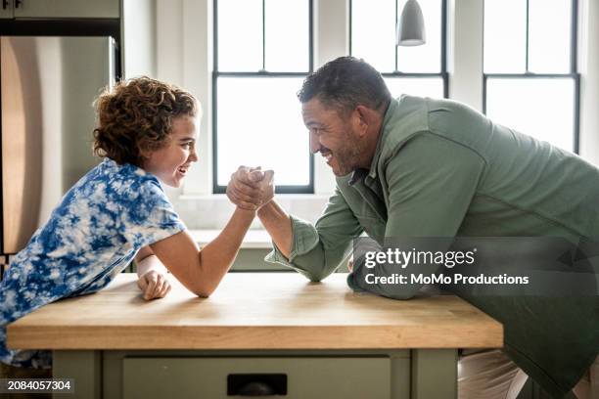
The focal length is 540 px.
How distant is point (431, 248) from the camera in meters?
1.19

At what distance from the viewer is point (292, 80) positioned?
12.8 ft

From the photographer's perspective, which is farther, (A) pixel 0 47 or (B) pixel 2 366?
(A) pixel 0 47

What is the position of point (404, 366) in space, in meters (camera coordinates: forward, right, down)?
(1.00, 0.20, 0.31)

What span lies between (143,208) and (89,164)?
1788 mm

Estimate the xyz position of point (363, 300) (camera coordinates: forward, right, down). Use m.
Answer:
(1.19, 0.14, 0.22)

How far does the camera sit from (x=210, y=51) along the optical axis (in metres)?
3.80

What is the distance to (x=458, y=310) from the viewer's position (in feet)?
3.58

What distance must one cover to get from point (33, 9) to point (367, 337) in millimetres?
2772

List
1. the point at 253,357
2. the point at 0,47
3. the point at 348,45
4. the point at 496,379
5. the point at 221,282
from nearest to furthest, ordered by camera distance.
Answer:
the point at 253,357 < the point at 221,282 < the point at 496,379 < the point at 0,47 < the point at 348,45

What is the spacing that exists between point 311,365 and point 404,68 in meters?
3.28

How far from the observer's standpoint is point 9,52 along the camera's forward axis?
105 inches

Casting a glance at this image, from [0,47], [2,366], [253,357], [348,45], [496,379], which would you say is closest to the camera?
[253,357]

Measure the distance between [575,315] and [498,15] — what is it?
320cm

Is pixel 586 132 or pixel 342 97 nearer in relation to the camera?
pixel 342 97

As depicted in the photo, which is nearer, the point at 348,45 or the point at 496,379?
the point at 496,379

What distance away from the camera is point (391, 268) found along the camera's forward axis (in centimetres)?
120

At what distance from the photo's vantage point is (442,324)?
3.22 feet

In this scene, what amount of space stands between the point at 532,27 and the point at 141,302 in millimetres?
3823

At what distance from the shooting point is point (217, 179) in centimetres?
394

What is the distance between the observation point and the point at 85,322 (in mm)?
973

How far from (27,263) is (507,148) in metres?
1.16

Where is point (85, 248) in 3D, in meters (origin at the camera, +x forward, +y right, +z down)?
(1.19, -0.47, 0.11)
